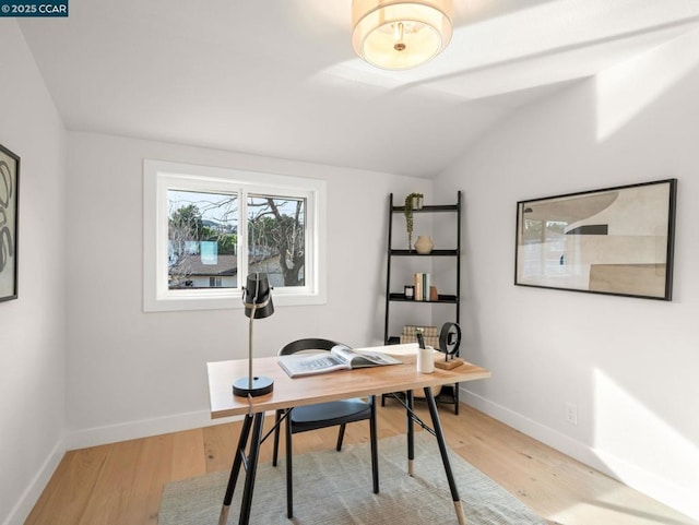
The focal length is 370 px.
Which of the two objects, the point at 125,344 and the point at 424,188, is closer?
the point at 125,344

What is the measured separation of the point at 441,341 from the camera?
1.79 meters

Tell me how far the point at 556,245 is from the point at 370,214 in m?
1.49

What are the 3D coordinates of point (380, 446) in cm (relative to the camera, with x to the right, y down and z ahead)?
(20, 121, 242)

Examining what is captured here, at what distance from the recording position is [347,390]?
4.68 feet

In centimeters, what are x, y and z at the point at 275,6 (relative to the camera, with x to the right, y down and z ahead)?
(-31, -108, 155)

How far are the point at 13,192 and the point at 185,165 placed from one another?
115 centimetres

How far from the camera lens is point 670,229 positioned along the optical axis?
184cm

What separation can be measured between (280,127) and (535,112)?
5.76 feet

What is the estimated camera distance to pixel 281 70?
201 cm

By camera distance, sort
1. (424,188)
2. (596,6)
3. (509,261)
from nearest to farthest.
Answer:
1. (596,6)
2. (509,261)
3. (424,188)

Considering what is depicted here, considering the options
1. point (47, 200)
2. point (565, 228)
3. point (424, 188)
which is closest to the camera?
point (47, 200)

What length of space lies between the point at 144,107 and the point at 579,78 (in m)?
2.60

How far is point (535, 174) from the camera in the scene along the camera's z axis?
255cm

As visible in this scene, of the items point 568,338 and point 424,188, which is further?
point 424,188

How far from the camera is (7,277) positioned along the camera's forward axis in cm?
150

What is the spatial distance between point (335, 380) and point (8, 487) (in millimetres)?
1447

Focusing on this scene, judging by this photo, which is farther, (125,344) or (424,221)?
(424,221)

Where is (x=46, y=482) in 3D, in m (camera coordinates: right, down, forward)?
(-1.62, 1.18, 1.97)

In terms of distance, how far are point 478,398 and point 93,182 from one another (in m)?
3.23

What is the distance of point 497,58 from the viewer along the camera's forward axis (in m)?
1.96

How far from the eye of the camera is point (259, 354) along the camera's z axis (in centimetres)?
285

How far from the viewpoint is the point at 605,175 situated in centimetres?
214
